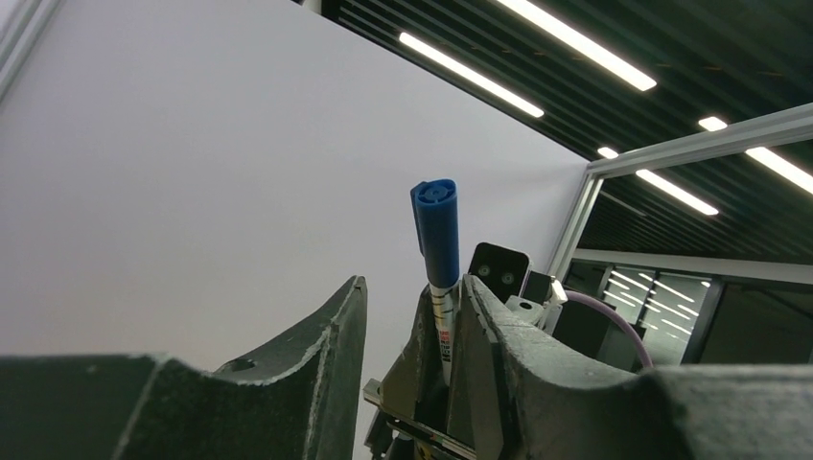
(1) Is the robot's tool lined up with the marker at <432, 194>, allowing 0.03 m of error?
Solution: No.
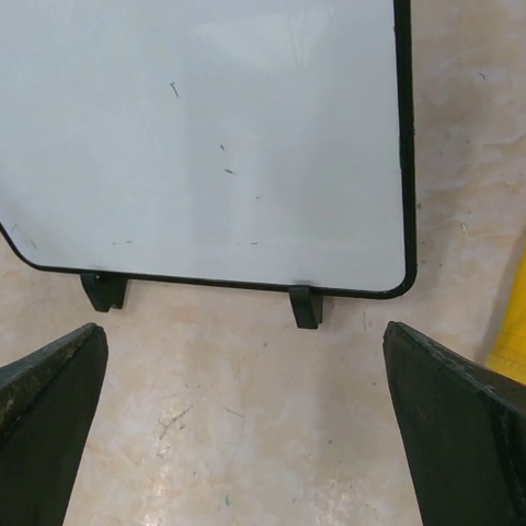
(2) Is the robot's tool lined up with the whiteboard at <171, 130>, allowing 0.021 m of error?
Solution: No.
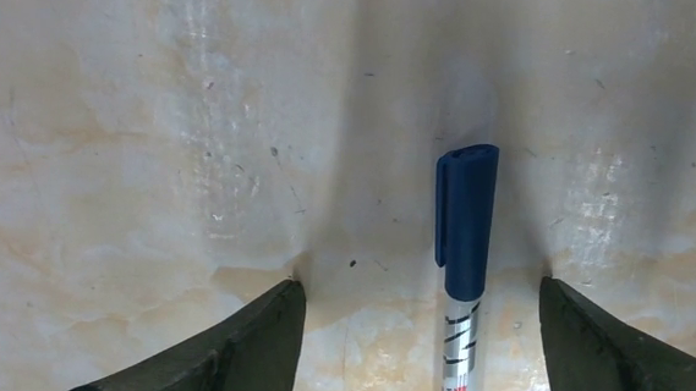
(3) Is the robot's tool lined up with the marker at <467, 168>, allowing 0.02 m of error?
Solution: No.
